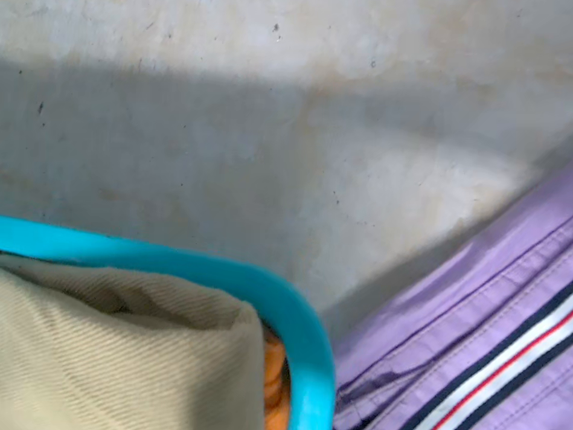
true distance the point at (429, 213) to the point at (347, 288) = 0.056m
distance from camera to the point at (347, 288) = 0.222m
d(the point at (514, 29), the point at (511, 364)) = 0.148m
